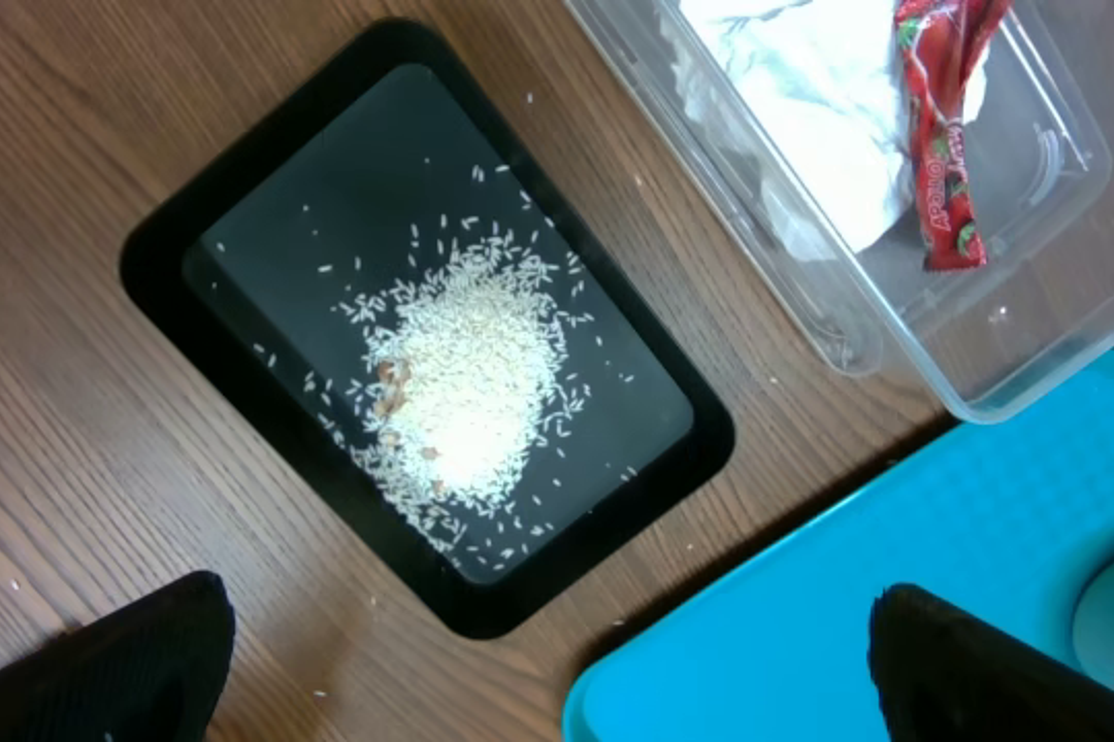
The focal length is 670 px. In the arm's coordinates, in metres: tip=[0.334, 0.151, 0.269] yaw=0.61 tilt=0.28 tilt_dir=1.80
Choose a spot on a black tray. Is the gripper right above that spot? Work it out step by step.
Black tray: pixel (308, 213)
Where the gripper would land: (501, 339)
Gap right in the image ≈ -0.099 m
Gap up in the image ≈ 0.067 m
Image right, in the arm's axes = (cos(yaw), sin(yaw)) = (cos(0.61), sin(0.61)) = (0.820, 0.573)
Image up, in the arm's axes = (-sin(yaw), cos(yaw)) = (-0.573, 0.820)
Move = gap right * image right + gap up * image up = -0.099 * (0.820, 0.573) + 0.067 * (-0.573, 0.820) = (-0.120, -0.002) m
Goal = tip + move = (0.334, 0.151) + (-0.120, -0.002) = (0.214, 0.149) m
Distance to move = sqrt((-0.120)^2 + (-0.002)^2) = 0.120 m
Lined up (within 0.02 m)? 0.120 >= 0.02, so no
